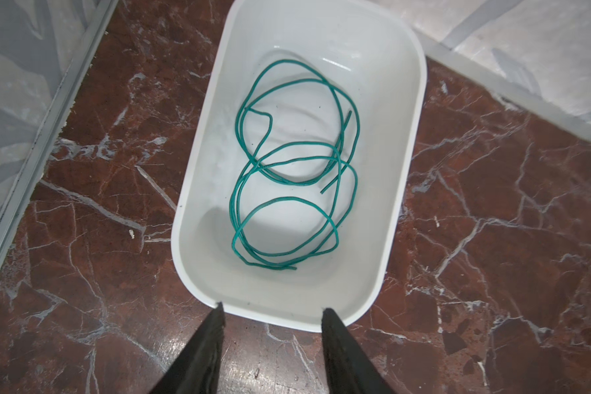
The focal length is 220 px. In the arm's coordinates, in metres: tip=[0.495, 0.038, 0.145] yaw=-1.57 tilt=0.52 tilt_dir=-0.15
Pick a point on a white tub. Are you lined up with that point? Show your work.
White tub: pixel (338, 33)
Going straight down, the gripper lands at: (260, 259)
Gap right in the picture ≈ 0.069 m
Gap up in the picture ≈ 0.191 m
Picture right, in the arm's axes = (cos(yaw), sin(yaw)) = (cos(-1.57), sin(-1.57)) = (0.001, -1.000)
Picture up, in the arm's axes = (-sin(yaw), cos(yaw)) = (1.000, 0.001)
Move = gap right * picture right + gap up * picture up = 0.069 * (0.001, -1.000) + 0.191 * (1.000, 0.001) = (0.191, -0.069) m
Goal = tip + move = (0.495, 0.038) + (0.191, -0.069) = (0.686, -0.031) m
Length of the move = sqrt(0.191^2 + (-0.069)^2) = 0.203 m
Lined up (within 0.02 m)? 0.203 >= 0.02, so no
